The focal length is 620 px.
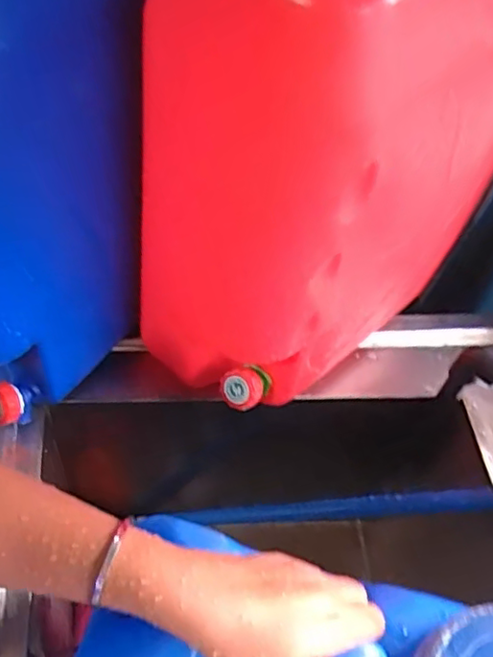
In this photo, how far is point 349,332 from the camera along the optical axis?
0.577 meters

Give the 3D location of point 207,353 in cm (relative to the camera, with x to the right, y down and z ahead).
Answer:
(-3.6, 2.4, 53.9)

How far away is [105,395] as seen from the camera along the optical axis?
61.6 cm

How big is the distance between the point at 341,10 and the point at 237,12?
2.13 inches

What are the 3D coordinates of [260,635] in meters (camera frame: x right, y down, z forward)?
(0.007, 0.160, 0.311)

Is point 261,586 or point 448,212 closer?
point 261,586

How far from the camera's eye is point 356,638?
1.140ft

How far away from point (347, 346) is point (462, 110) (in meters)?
0.234

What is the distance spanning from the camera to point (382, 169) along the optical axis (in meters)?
0.385

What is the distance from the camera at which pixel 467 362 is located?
2.011 ft

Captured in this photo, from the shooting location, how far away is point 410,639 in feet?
1.311

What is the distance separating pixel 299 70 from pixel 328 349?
0.866 feet

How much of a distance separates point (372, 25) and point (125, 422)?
30.88 inches

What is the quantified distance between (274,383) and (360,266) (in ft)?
0.487

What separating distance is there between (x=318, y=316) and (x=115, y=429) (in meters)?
0.617

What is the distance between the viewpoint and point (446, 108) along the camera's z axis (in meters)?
0.408

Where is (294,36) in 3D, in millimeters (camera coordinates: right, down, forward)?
(22, -150, 347)

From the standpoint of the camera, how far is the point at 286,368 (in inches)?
21.63

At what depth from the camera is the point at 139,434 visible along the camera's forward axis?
3.358 ft
